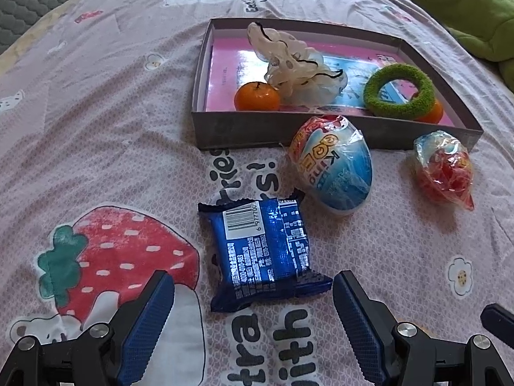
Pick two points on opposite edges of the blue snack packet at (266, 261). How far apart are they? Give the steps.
Real size ≈ 5.7 cm
Endpoints: (259, 201), (272, 299)
Apparent size = sqrt((272 - 259)^2 + (299 - 201)^2) = 99 px
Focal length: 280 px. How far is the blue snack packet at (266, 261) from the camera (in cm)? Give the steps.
Distance = focal length * real size / apparent size = 280 * 5.7 / 99 = 16.1 cm
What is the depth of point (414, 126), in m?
0.210
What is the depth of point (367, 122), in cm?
20.7
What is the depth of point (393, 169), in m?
0.211
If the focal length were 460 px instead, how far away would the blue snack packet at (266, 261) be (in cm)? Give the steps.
Distance = focal length * real size / apparent size = 460 * 5.7 / 99 = 26.5 cm
